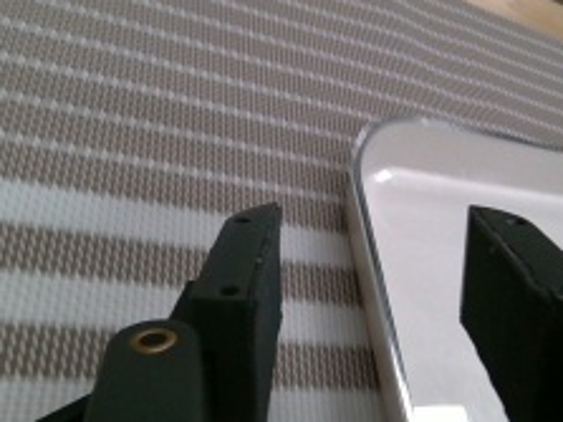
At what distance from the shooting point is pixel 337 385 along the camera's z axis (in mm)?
136

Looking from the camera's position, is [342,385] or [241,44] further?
[241,44]

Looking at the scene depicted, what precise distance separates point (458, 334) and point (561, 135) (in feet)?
0.438

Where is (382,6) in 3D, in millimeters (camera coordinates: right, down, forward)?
(45, -90, 239)

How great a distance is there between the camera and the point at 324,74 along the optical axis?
0.199 m

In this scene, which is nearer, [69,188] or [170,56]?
[69,188]

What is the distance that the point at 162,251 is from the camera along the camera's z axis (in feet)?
0.454

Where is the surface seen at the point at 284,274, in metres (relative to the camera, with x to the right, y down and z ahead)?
(0.001, 0.017, 0.148)

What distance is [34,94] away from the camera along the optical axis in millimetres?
149

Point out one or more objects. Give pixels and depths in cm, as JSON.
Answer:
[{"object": "tray", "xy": [561, 188], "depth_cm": 21.0}]

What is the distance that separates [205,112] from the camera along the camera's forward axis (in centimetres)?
16.8

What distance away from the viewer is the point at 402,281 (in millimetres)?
162

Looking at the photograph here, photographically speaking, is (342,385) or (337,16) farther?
(337,16)

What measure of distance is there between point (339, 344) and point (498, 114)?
0.458 feet

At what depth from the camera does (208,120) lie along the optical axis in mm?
167

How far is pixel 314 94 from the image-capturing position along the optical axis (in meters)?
0.191

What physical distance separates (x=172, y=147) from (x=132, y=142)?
0.035 feet

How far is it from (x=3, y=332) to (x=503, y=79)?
224 millimetres
